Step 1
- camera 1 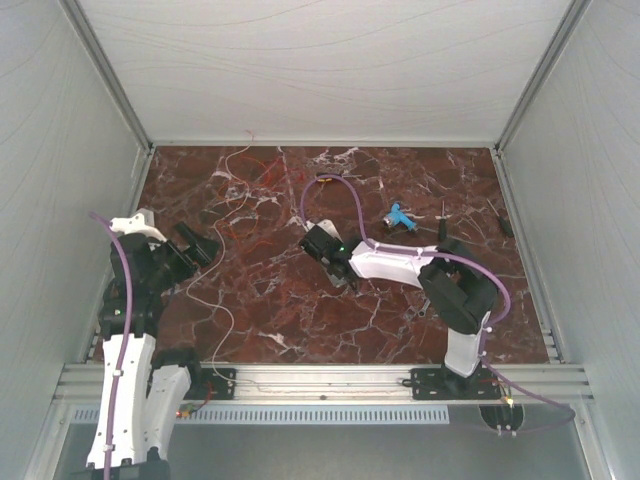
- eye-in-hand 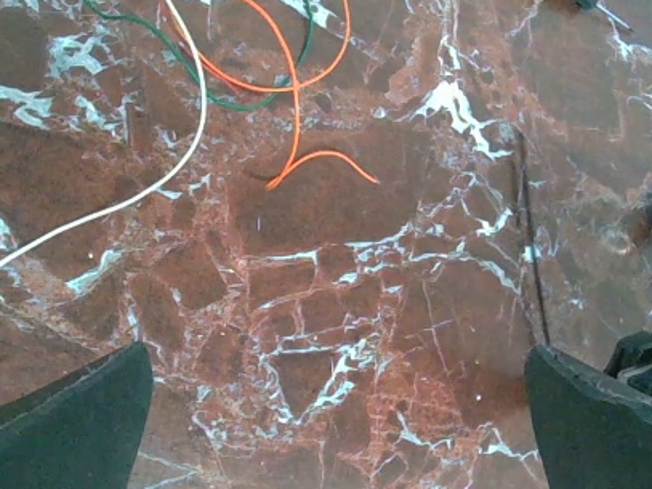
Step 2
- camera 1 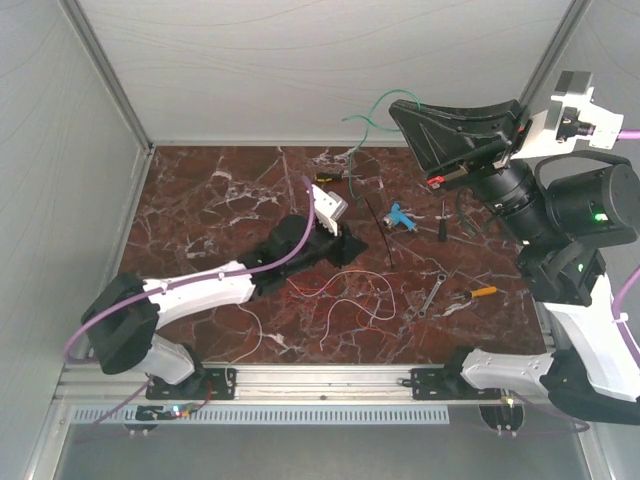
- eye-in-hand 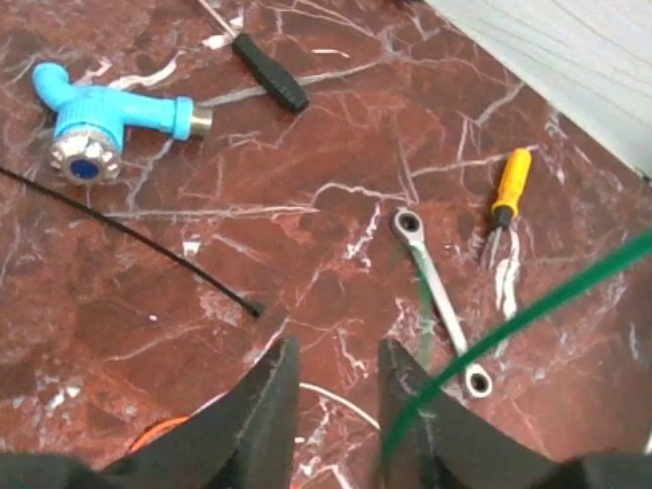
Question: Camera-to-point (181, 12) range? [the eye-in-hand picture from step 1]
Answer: roughly 34.6cm

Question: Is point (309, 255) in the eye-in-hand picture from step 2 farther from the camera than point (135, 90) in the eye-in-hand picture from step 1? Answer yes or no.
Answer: yes

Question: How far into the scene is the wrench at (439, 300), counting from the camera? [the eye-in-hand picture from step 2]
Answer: roughly 41.3cm

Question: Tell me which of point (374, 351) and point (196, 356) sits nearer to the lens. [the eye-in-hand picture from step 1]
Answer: point (196, 356)

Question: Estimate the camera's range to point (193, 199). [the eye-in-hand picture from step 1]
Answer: roughly 33.6cm

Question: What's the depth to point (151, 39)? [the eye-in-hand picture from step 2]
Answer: roughly 45.1cm

